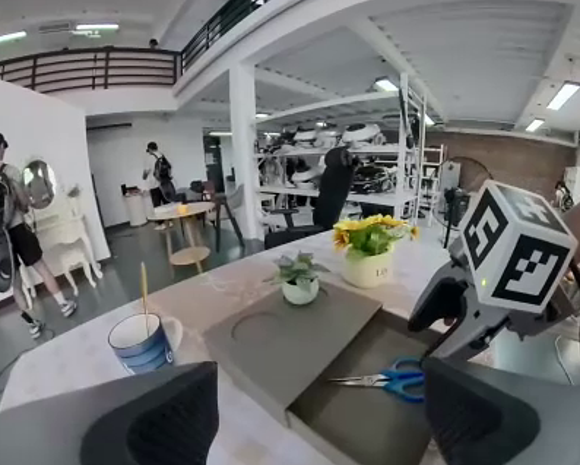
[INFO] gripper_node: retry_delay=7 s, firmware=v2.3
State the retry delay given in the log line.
The retry delay is 7 s.
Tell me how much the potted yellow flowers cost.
I can't tell what the yellow flowers cost from a photo.
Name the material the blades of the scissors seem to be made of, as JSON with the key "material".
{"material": "metal"}
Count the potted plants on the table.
There are two potted plants on the table.
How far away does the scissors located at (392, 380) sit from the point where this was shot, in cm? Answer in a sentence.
The camera is 23 cm from the scissors located at (392, 380).
